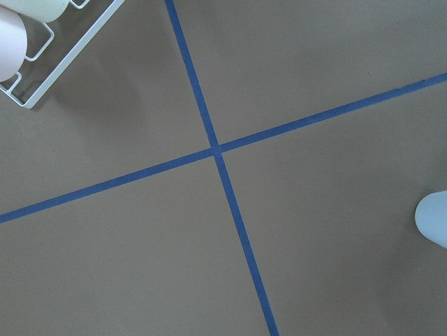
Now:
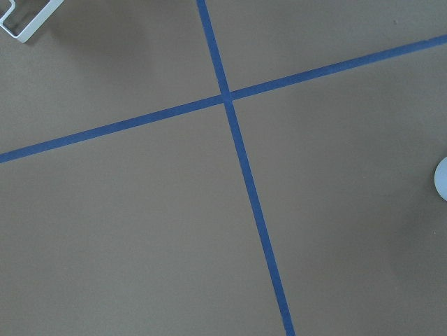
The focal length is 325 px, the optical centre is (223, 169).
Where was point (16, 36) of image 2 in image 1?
[23, 103]
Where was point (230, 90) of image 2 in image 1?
[219, 143]
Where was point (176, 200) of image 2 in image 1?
[173, 248]
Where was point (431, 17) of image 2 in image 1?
[403, 66]
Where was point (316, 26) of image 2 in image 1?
[295, 81]
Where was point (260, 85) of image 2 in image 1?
[246, 137]
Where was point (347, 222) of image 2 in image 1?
[335, 262]
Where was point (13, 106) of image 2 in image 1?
[21, 166]
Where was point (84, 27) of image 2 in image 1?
[83, 92]
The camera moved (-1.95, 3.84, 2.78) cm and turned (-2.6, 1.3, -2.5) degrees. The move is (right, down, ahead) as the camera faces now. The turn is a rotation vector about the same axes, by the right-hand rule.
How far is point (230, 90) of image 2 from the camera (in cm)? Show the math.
Match in image 1: (219, 143)
Lens distortion: small
With the camera's turn undone = (219, 143) rotated by (2.6, -1.3, 2.5) degrees = (213, 128)
Shift in y = 128 − 90 = 38 px
Pixels from centre = 128 − 169 = -41 px
Depth = (focal length × move down − pixels from centre × move ahead) / shift = (325 × 3.84 − (-41) × 2.78) / 38 = (1248 − (-113.98)) / 38 = 1361.98 / 38 = 35.8 cm
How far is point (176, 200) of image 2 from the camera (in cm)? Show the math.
Match in image 1: (173, 248)
Lens distortion: small
With the camera's turn undone = (173, 248) rotated by (2.6, -1.3, 2.5) degrees = (163, 230)
Shift in y = 230 − 200 = 30 px
Pixels from centre = 230 − 169 = 61 px
Depth = (focal length × move down − pixels from centre × move ahead) / shift = (325 × 3.84 − 61 × 2.78) / 30 = (1248 − 169.58) / 30 = 1078.42 / 30 = 35.9 cm
